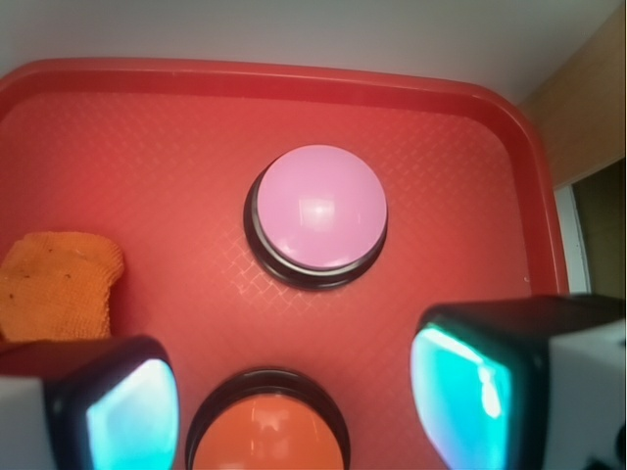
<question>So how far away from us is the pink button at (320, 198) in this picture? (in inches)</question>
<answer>About 6.8 inches</answer>
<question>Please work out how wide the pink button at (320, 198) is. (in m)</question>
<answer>About 0.069 metres</answer>
